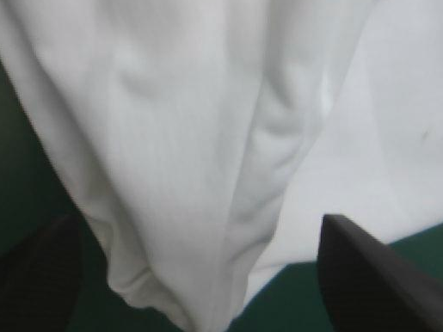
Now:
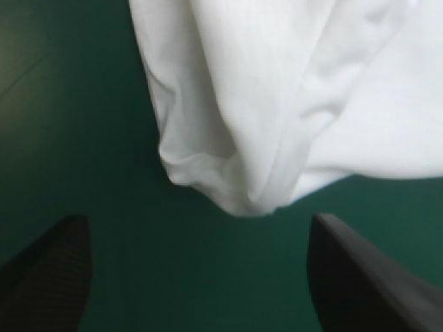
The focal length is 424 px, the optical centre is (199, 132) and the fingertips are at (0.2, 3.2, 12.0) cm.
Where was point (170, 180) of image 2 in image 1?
[126, 305]
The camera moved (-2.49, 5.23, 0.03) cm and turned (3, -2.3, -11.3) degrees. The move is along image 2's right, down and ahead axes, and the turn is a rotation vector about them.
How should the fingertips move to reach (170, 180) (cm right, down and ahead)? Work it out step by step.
In image 1: (126, 305)
Lens distortion: small
With the camera's turn undone = (126, 305) rotated by (-3, 2.3, 11.3) degrees = (107, 313)
Disparity in y = 313 - 180 = 133 px
Pixels from centre = 313 - 132 = 181 px
Depth = (focal length * move down - pixels from centre * move ahead) / disparity = (424 * 5.23 - 181 * 0.03) / 133 = (2217.52 - 5.43) / 133 = 2212.09 / 133 = 16.6 cm
Right of the camera = (x - centre x) * depth / focal length = (170 - 199) * 16.6 / 424 = -1.1 cm
Down from the camera = (y - centre y) * depth / focal length = (180 - 132) * 16.6 / 424 = 1.9 cm
Offset = (right, down, depth) - fingertips = (-1.1, 1.9, 16.6) - (0.2, 3.2, 12.0) = (-1.3, -1.3, 4.6) cm
If I closed now, would that point be between the fingertips? no
